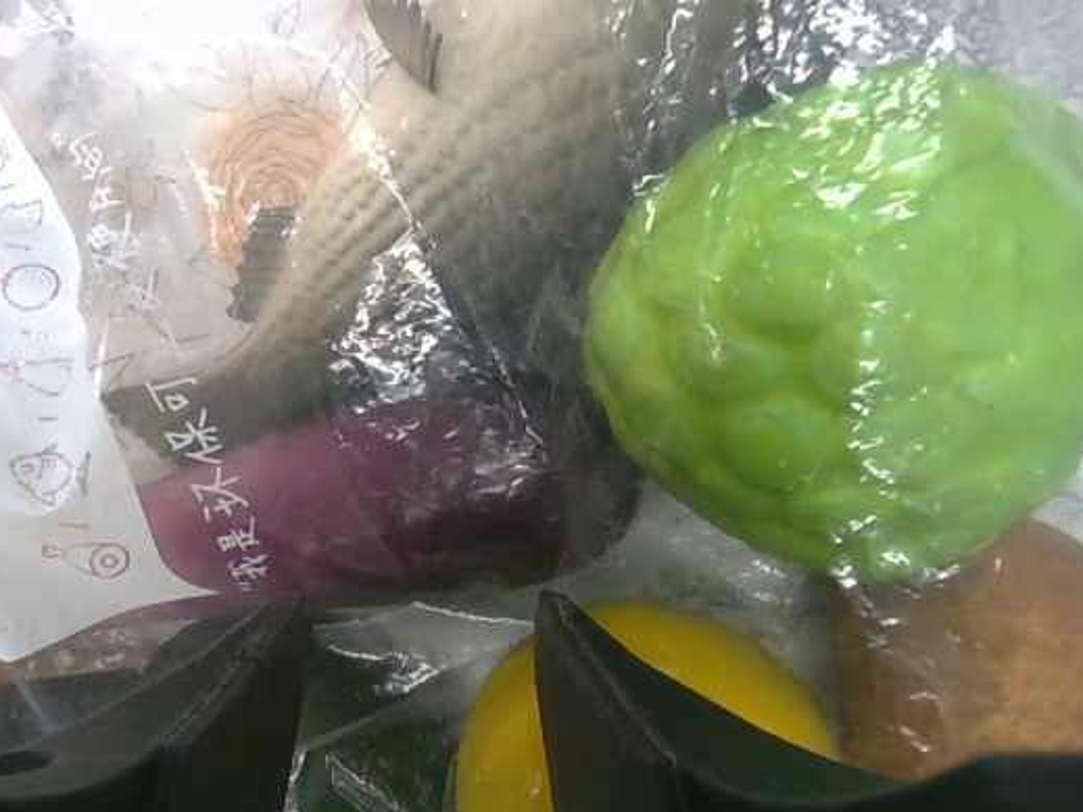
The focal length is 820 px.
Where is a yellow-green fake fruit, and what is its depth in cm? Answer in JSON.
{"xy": [839, 339], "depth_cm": 10.4}
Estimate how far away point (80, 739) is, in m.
0.083
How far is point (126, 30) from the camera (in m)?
0.196
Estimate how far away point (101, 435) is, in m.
0.147
